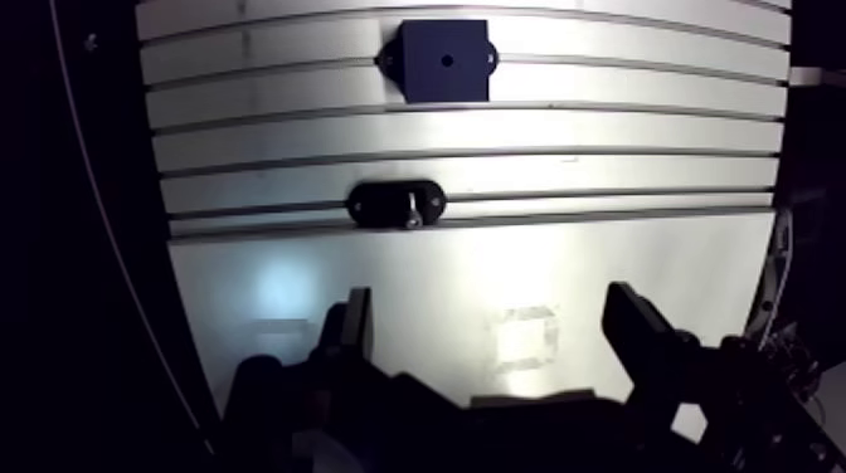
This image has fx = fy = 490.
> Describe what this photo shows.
A robot gripper's dark fingers reach over a pale, shiny work surface with long grooves across its upper part. A dark blue block and a smaller black piece with a metallic part sit on the grooved area. The surroundings are mostly very dark, and light reflects brightly off the surface.
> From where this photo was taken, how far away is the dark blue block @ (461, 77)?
About 401 mm.
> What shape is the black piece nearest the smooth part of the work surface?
It is an elongated oval with rounded ends.
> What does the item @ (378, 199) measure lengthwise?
109 mm end to end.
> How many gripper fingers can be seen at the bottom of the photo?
Two fingers
